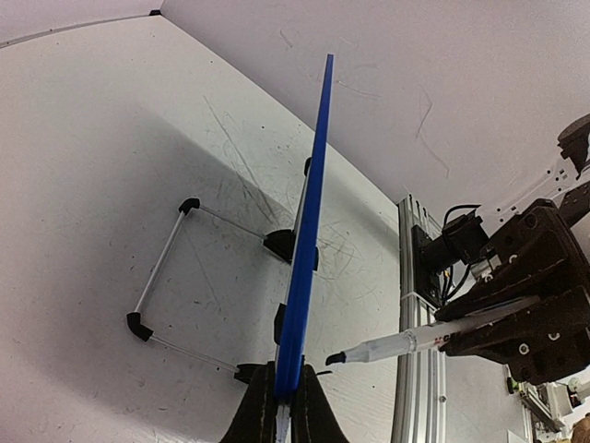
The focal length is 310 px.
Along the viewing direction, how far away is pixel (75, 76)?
approximately 32.2 centimeters
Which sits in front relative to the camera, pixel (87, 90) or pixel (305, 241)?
pixel (305, 241)
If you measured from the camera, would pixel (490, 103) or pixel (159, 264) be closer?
pixel (159, 264)
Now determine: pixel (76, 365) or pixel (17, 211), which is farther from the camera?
pixel (17, 211)
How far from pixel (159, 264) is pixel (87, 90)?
approximately 25.1 centimeters
